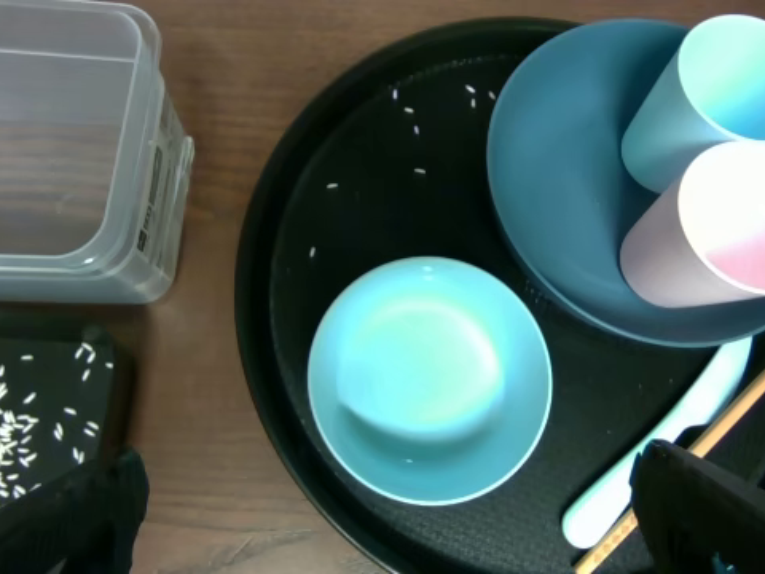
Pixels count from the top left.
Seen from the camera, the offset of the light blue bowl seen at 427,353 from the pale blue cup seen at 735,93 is 18 centimetres to the left, 15 centimetres down and 1 centimetre forward.
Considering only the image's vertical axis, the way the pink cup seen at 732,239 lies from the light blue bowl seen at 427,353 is up.
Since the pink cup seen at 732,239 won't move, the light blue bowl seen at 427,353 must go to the right in the image to meet it.
